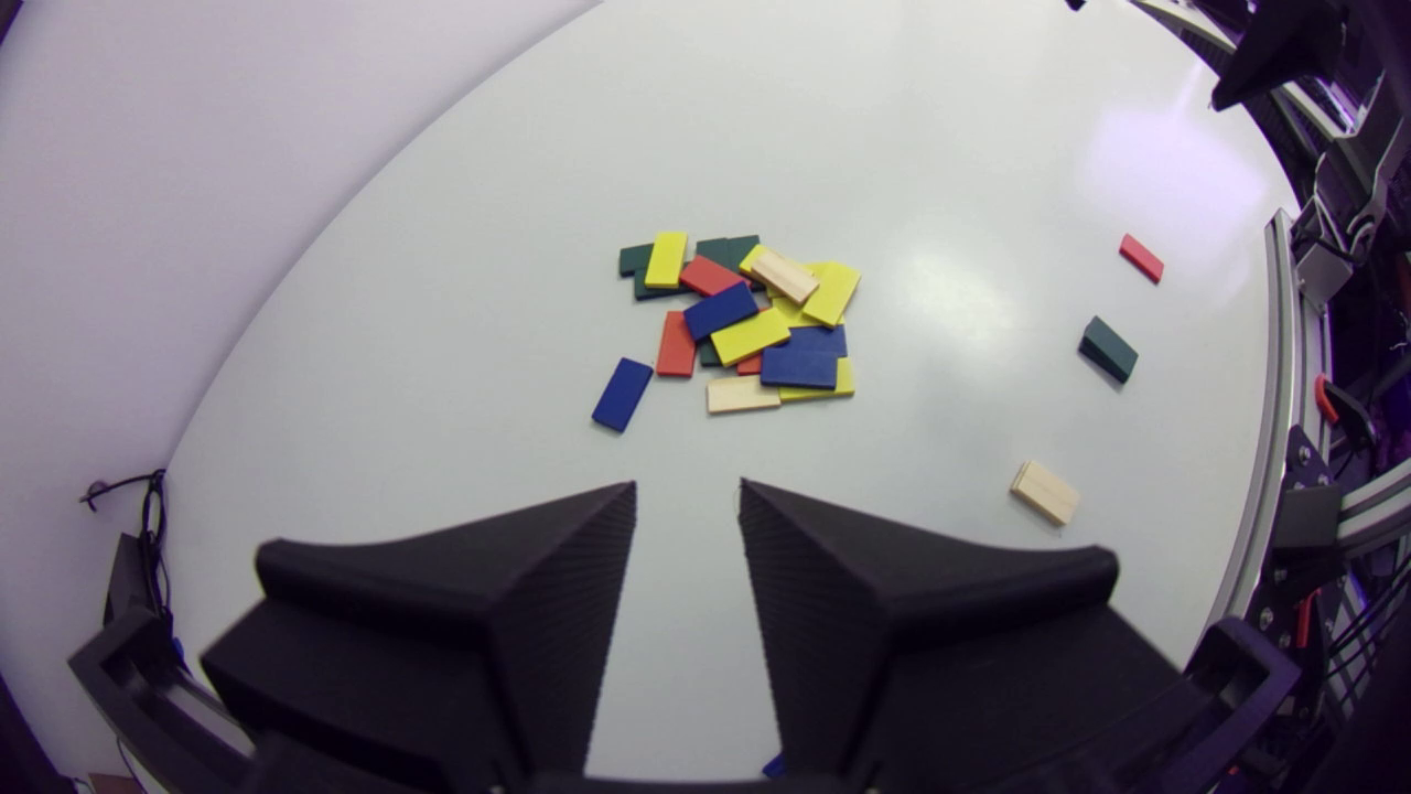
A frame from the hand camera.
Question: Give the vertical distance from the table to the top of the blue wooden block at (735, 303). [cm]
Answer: Measured up from the table, the highest point of the blue wooden block at (735, 303) is at 1.8 cm.

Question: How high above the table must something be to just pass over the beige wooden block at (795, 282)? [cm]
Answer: Measured up from the table, the highest point of the beige wooden block at (795, 282) is at 1.6 cm.

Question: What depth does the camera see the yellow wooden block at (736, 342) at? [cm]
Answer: The range from the camera to the yellow wooden block at (736, 342) is 28.5 cm.

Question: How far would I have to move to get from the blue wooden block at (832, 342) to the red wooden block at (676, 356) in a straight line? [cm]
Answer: distance from the blue wooden block at (832, 342) to the red wooden block at (676, 356) is roughly 9.2 cm

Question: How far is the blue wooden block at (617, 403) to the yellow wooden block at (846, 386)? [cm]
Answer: distance from the blue wooden block at (617, 403) to the yellow wooden block at (846, 386) is roughly 13.1 cm

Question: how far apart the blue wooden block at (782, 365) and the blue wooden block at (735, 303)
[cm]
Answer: The straight-line distance between the blue wooden block at (782, 365) and the blue wooden block at (735, 303) is 4.6 cm.

